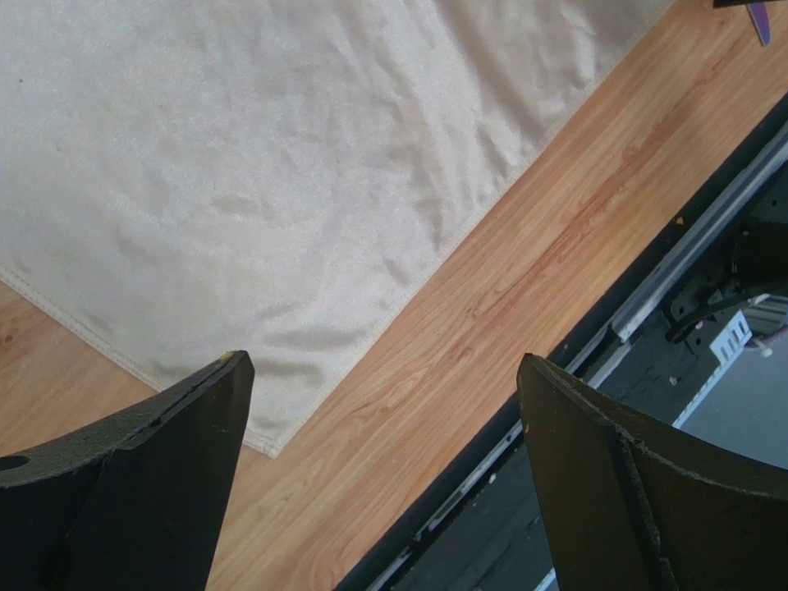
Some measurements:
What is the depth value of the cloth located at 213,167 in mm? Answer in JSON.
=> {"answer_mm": 300}
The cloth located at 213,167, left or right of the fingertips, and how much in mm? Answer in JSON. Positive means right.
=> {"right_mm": -99}
